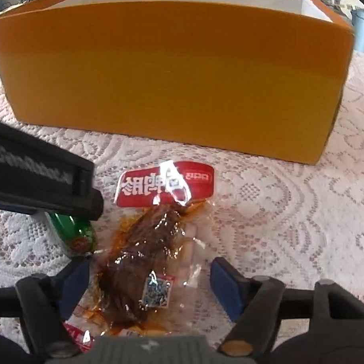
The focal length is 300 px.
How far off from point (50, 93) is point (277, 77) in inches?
7.35

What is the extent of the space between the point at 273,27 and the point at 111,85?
0.420 feet

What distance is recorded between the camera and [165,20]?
0.575 feet

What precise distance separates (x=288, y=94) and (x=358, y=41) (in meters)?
1.532

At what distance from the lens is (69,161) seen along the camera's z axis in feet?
0.318

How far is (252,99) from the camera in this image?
0.203 m

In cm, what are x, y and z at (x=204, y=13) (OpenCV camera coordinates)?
(1.6, -10.6, 16.7)

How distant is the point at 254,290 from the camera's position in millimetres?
93

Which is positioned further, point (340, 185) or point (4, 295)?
point (340, 185)

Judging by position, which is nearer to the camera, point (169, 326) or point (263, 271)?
point (169, 326)

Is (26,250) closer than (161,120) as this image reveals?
Yes

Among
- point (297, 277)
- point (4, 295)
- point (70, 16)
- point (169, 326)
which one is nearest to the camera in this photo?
point (4, 295)

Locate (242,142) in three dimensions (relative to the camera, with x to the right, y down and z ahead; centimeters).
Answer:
(4.8, -3.1, 23.1)

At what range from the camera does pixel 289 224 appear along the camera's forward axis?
0.190 meters

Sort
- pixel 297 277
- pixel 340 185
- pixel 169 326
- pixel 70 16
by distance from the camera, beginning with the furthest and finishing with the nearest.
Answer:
pixel 340 185, pixel 70 16, pixel 297 277, pixel 169 326

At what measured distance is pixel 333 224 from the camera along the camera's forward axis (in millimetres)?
190

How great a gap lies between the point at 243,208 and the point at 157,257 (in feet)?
0.286

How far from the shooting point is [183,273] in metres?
0.131

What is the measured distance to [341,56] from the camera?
164 mm

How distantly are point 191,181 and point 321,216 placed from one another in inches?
4.06

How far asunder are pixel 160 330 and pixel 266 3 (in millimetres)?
369

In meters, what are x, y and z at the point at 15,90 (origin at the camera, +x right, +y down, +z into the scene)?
(-0.154, -0.089, 0.241)

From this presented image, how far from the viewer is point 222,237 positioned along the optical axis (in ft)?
0.596
